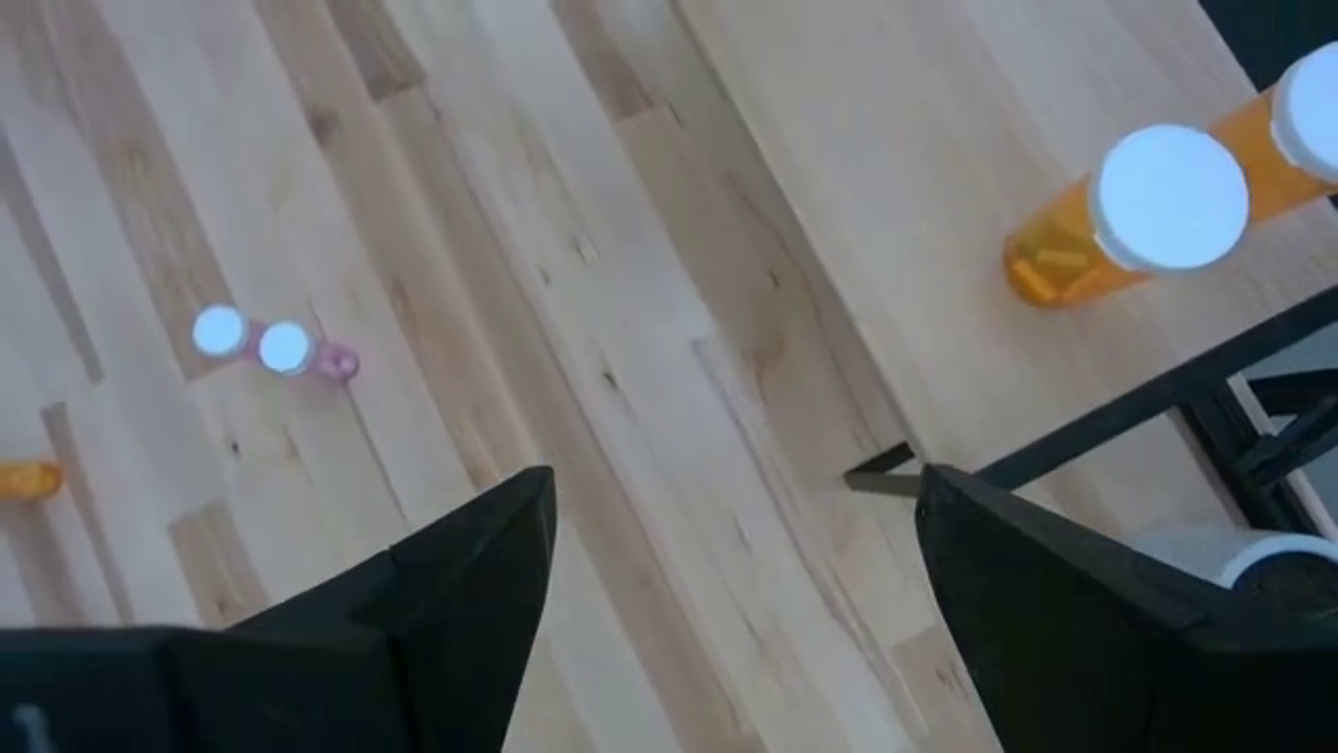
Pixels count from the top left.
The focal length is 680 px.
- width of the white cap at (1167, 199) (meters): 0.047
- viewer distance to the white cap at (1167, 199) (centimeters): 20.2
